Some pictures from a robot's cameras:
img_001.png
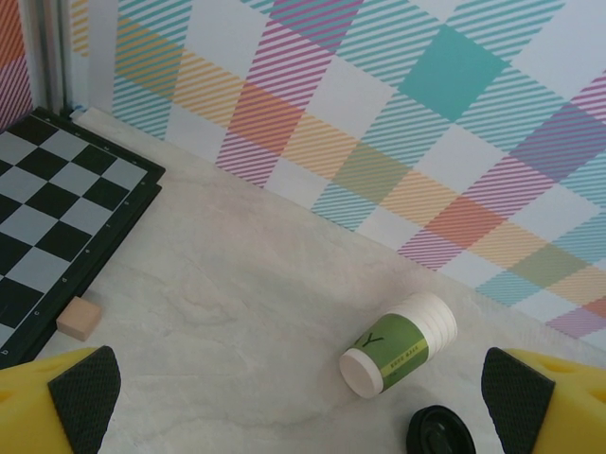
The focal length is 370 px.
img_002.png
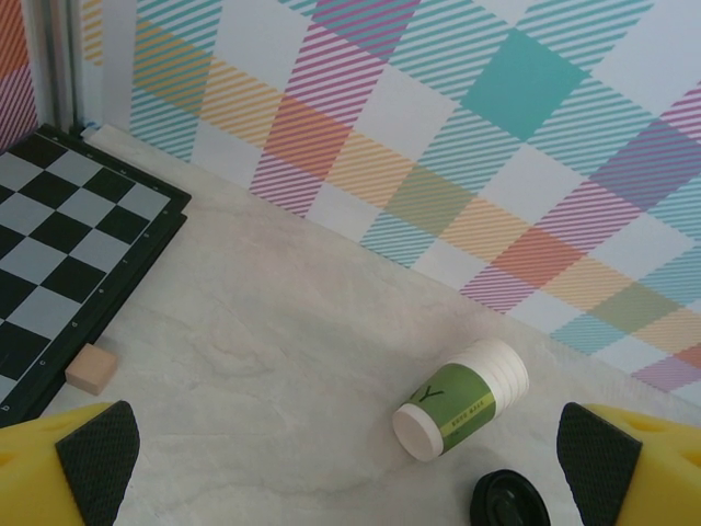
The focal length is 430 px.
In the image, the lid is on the right.
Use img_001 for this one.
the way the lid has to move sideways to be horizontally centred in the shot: left.
